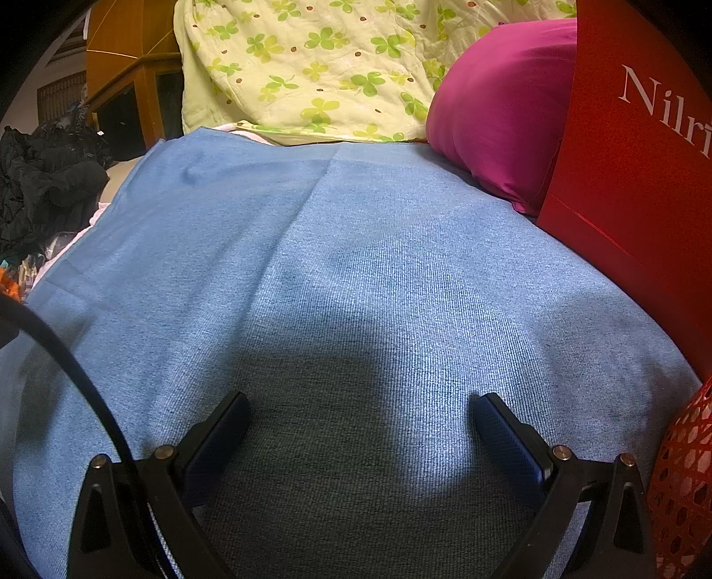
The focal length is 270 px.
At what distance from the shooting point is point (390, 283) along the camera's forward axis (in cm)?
15.4

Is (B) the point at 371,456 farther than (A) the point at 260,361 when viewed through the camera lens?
No

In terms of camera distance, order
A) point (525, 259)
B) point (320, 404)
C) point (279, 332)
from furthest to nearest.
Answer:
point (525, 259) > point (279, 332) > point (320, 404)

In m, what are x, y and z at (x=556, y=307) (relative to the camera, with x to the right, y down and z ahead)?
(0.127, -0.004, 0.145)

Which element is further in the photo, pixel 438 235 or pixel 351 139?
pixel 351 139

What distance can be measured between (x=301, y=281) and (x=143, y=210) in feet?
1.26

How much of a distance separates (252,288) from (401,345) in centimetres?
9.0

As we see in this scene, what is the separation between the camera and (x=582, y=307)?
144mm

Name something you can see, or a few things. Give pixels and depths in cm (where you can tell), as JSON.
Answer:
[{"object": "blue blanket", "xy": [334, 267], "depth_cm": 16.1}, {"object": "red mesh net", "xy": [685, 481]}]

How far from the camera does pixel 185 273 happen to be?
0.17 meters

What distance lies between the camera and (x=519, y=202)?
0.24m

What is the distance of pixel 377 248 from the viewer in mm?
177

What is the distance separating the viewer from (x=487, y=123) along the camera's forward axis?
0.23 m

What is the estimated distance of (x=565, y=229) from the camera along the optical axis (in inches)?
7.47

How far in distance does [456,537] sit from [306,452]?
2.55 inches

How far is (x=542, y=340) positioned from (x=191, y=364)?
185mm

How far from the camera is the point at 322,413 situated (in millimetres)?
103

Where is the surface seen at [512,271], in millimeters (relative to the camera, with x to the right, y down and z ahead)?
(106, -29, 168)
